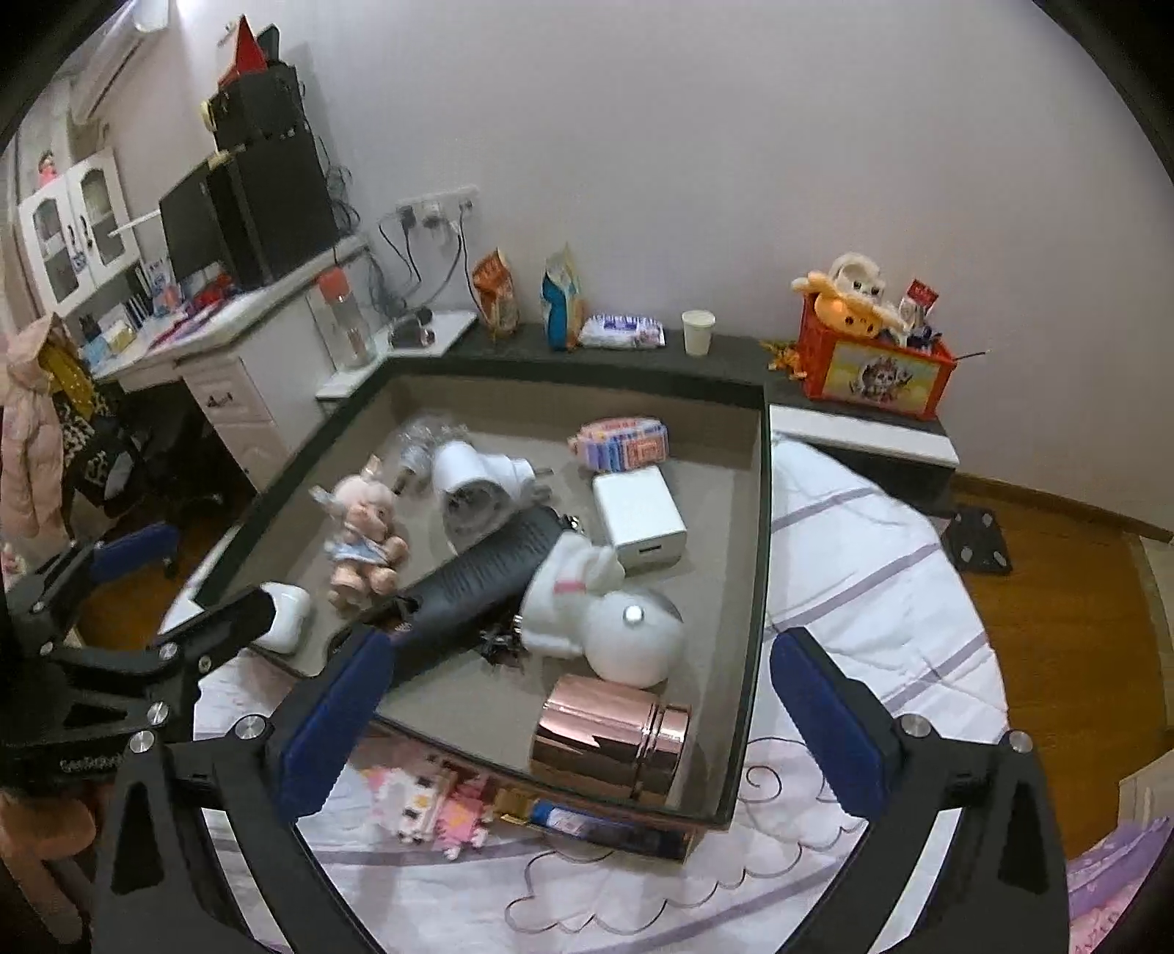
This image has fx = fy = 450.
Q1. The toy crate near (850, 369) doesn't move. Which way, right or left, does the doll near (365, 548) need to travel in the image to reach it?
A1. right

Q2. right or left: where does the white adapter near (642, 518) have to go to get to the toy crate near (850, 369)?
A2. right

Q3. Assess: is the white adapter too wide for a finger spread of 20 mm? (yes/no)
A3. yes

